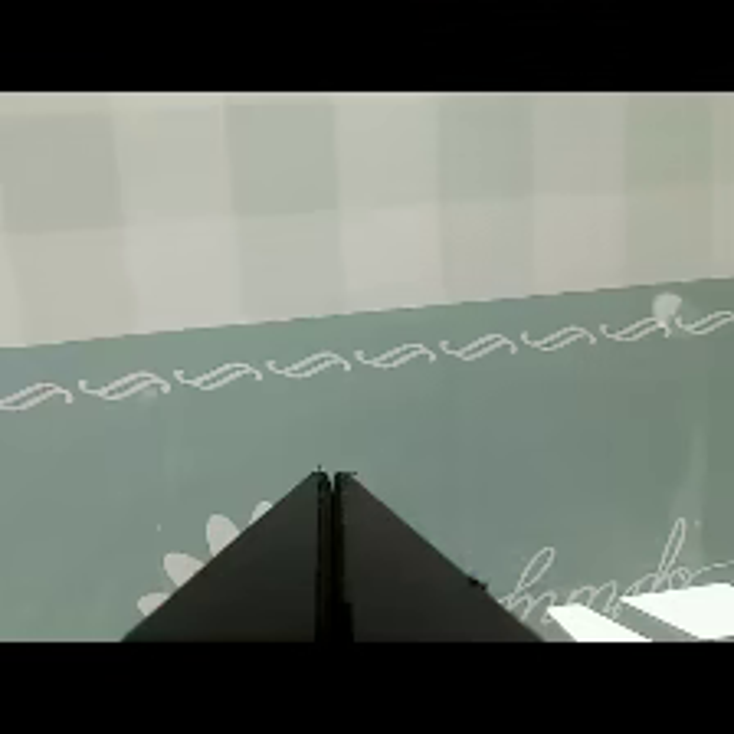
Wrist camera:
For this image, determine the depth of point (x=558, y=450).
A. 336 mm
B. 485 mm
A
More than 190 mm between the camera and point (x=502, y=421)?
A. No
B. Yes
B
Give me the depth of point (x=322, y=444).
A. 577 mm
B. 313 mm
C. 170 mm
B
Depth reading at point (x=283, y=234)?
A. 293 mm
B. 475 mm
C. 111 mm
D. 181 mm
A
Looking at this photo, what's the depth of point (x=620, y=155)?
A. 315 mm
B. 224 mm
A
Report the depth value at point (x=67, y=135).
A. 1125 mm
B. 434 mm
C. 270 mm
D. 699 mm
C
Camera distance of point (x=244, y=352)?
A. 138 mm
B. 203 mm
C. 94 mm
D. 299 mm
D
